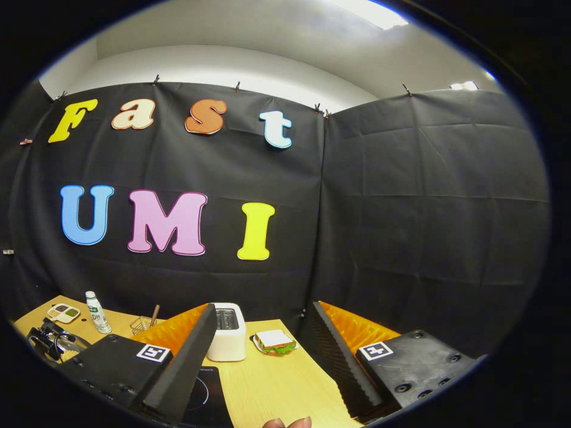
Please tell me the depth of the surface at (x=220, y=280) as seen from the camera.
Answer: 84 cm.
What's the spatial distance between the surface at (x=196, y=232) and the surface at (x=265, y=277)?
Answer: It comes to 43 cm.
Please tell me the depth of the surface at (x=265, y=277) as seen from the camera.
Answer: It's 95 cm away.
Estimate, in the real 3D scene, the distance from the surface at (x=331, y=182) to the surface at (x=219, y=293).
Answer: approx 94 cm
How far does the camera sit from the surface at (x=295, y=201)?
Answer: Depth: 108 cm.
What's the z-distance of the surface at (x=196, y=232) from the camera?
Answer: Roughly 81 cm.
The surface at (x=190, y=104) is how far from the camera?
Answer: About 83 cm.
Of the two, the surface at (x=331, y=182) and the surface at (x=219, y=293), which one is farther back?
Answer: The surface at (x=331, y=182) sits farther back.
